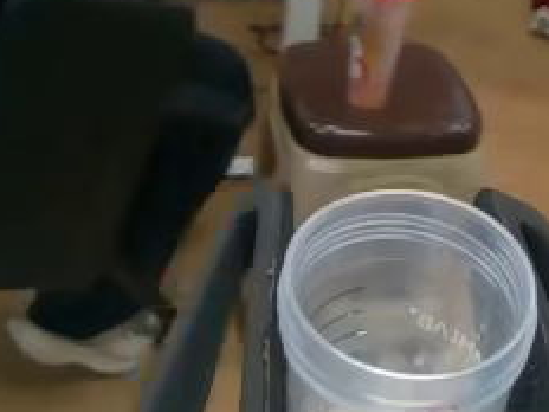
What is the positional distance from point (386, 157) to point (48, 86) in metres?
0.491

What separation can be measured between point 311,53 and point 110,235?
471 millimetres

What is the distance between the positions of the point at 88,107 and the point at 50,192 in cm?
9.7

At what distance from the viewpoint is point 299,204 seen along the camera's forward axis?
3.606 feet

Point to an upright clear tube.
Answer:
[405, 382]

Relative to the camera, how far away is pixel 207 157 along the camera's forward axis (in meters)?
1.146

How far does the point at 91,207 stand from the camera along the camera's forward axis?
34.35 inches

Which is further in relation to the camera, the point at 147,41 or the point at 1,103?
the point at 147,41

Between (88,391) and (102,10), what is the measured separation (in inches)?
28.03

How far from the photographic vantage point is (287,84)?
115.2 cm

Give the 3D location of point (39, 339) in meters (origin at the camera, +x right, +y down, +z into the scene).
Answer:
(-0.360, 0.208, 1.200)

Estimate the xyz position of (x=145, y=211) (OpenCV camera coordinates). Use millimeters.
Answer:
(-189, 10, 1162)

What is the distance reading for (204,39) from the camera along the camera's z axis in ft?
3.737

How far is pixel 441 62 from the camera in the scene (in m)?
1.203

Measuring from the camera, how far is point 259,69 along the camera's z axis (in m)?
2.120

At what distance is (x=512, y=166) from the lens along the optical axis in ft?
6.019
